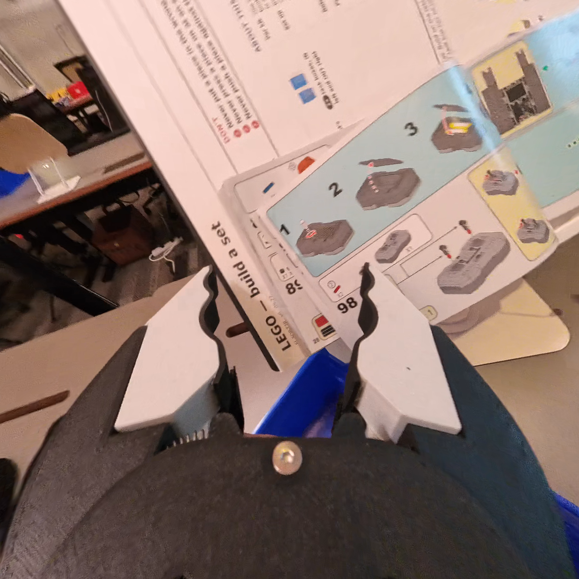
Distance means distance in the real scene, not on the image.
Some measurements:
Determine the distance from point 11,328 to point 513,20.
=> The distance separating point 11,328 and point 513,20 is roughly 115.8 in.
Give the depth of point 473,396 relative to the camera.
=> Judging by eye, point 473,396 is 2.5 in from the camera.
Please tell me whether point 11,328 or point 52,94 is farther from the camera.
=> Of the pair point 11,328 and point 52,94, the one farther out is point 52,94.
